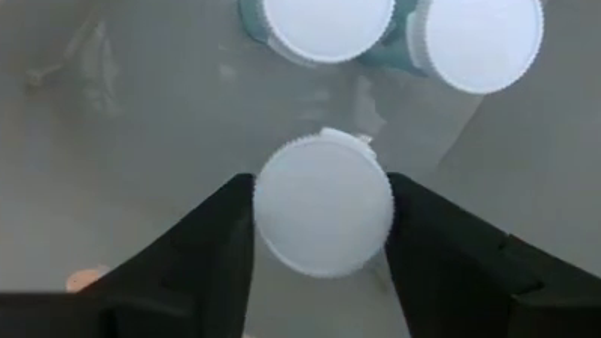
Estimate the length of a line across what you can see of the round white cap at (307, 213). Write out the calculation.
Physical size ≈ 2.5 cm
Opposite edges: (263, 236), (385, 175)
Size in pixels = √((385 − 263)² + (236 − 175)²) = 136 px
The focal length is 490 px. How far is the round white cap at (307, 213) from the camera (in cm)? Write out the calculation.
Depth = focal length × physical size ÷ size in pixels = 490 × 2.5 ÷ 136 = 9.0 cm
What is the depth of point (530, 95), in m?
0.15
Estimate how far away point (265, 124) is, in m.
0.16
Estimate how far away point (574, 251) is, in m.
0.11
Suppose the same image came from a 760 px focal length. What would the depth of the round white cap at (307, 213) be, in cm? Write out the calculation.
Depth = focal length × physical size ÷ size in pixels = 760 × 2.5 ÷ 136 = 14.0 cm
